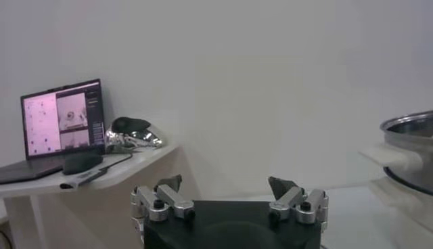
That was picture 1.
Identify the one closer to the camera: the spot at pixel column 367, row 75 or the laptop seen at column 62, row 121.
The spot at pixel column 367, row 75
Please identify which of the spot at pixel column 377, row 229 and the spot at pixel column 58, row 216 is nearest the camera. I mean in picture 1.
The spot at pixel column 377, row 229
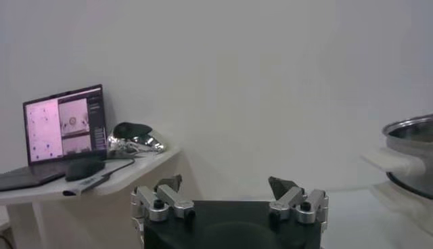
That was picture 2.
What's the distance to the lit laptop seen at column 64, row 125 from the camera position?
84.5 centimeters
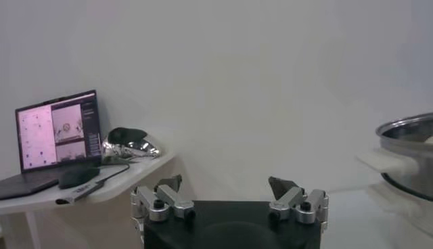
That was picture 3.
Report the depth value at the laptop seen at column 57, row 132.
83.4 centimeters
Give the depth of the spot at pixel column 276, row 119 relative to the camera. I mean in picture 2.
68.1 centimeters
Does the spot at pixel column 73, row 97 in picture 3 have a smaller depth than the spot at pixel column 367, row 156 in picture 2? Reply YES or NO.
NO
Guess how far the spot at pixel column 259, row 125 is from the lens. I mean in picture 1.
69.5 centimeters
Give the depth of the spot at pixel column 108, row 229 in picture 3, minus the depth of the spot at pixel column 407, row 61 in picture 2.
24.2 centimeters
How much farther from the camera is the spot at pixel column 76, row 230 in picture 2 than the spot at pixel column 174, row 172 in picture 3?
12.0 centimeters
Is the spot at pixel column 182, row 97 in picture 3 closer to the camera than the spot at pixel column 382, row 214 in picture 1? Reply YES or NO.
NO
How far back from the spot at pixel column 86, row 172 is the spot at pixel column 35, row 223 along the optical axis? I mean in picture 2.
26.9 centimeters
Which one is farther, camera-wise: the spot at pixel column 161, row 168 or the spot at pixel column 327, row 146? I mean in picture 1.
The spot at pixel column 161, row 168
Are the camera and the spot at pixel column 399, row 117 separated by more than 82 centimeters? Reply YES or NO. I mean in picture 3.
NO
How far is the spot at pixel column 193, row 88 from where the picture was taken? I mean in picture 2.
73.9 centimeters
